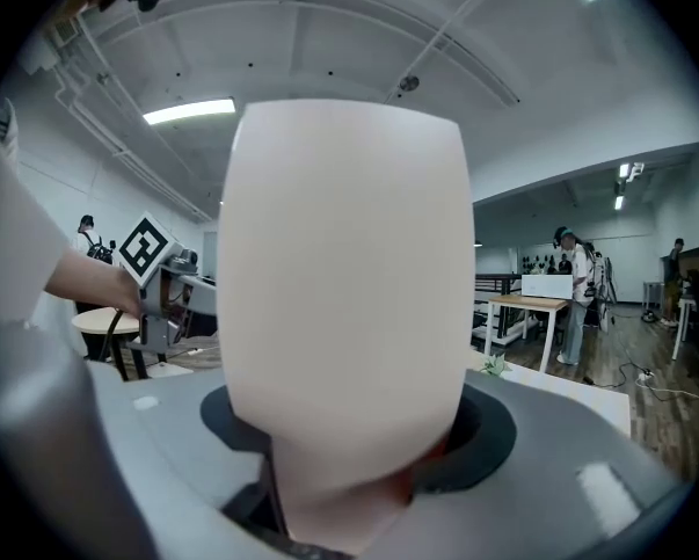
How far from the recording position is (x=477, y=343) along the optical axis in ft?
6.771

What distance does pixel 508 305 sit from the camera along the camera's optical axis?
4.673 feet

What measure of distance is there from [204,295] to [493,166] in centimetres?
312.5

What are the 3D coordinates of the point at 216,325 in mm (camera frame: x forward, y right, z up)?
(197, -175, -60)

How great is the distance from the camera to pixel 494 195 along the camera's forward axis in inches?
72.59

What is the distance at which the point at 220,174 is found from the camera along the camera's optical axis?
3578 mm

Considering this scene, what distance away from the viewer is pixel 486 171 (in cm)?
186.6

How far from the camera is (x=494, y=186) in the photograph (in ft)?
5.932

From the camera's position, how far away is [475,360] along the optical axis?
0.458 meters

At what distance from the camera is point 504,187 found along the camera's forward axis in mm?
1668

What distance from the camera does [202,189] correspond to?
153.54 inches

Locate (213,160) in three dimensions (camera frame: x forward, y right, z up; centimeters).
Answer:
(299.7, -317.1, 272.9)

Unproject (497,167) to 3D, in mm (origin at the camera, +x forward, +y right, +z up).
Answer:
(1687, 2025, 1532)
